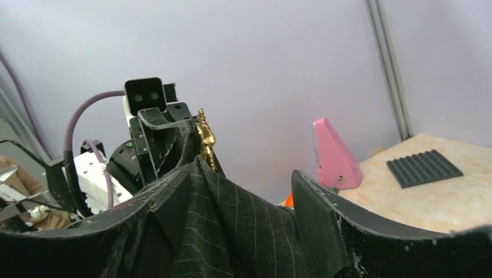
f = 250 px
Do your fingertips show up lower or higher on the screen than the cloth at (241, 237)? Higher.
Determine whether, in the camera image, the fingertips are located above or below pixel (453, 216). Above.
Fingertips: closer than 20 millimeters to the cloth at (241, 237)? No.
